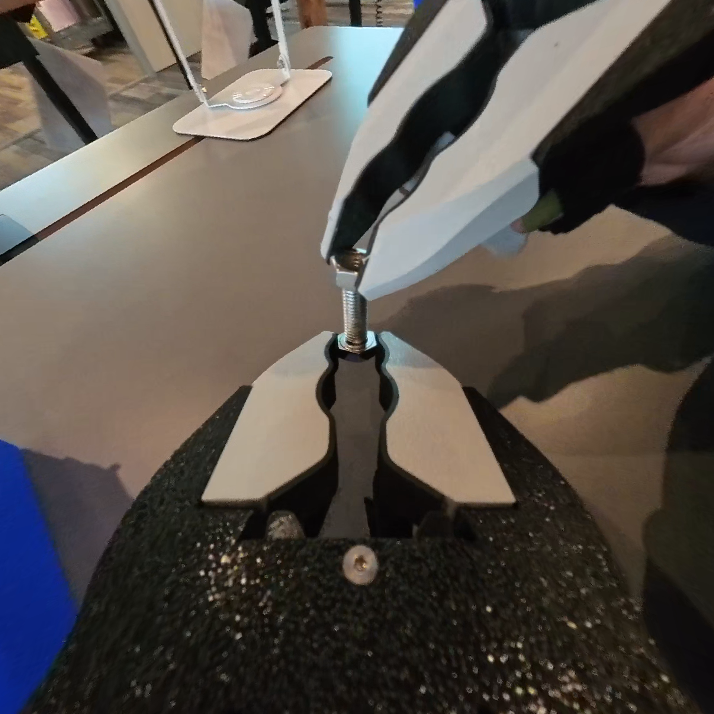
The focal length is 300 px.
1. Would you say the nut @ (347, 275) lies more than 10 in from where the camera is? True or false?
False
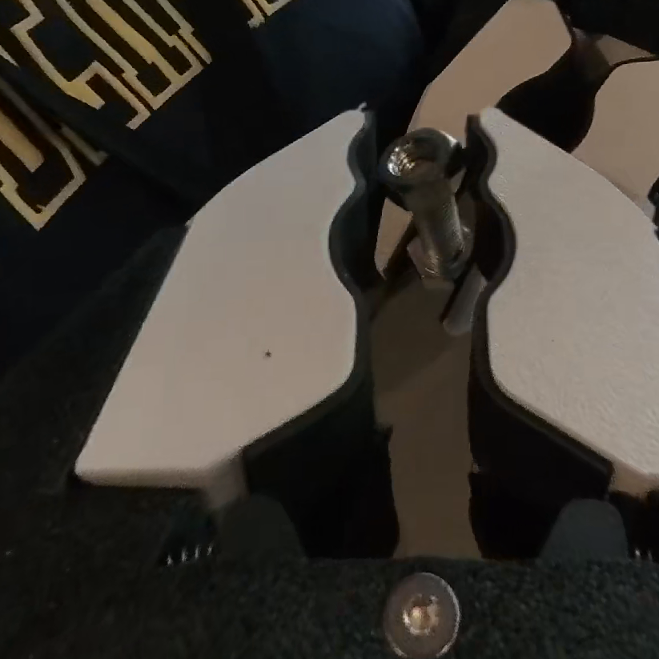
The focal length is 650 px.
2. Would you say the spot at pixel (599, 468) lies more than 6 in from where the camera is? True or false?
False
